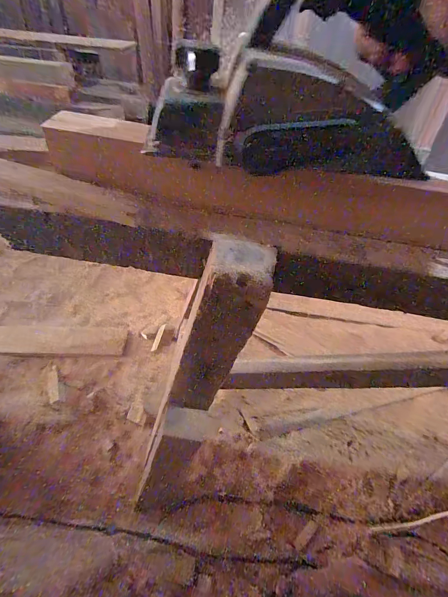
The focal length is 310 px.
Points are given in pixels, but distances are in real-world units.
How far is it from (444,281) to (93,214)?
396 mm

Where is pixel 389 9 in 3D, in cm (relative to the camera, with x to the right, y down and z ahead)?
(13.1, -22.8, 24.3)

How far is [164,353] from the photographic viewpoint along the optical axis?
1127 mm

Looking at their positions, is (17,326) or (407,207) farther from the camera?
(17,326)

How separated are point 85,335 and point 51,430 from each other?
1.171 ft

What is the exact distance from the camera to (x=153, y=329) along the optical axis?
120.3 centimetres

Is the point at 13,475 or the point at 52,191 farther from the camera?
the point at 13,475

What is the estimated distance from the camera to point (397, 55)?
0.269 metres

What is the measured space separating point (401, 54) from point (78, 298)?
4.409 feet

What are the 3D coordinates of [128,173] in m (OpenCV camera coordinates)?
(-0.104, -0.136, 0.334)

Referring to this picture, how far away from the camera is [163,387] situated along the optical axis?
106.6 centimetres

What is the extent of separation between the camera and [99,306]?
1308 millimetres

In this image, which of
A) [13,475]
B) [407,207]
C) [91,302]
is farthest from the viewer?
[91,302]

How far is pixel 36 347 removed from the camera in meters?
1.147

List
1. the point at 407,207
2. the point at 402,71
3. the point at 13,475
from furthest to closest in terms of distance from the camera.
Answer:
the point at 13,475
the point at 407,207
the point at 402,71

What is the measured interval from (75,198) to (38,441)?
0.912 metres

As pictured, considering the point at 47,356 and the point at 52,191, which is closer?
the point at 52,191

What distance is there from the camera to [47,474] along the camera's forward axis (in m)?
0.872

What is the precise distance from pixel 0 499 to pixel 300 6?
3.711 feet

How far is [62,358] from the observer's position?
1114 mm

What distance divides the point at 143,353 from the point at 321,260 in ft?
2.983

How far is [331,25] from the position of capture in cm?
25.8

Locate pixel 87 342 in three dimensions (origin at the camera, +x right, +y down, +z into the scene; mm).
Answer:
(-519, 166, 1169)
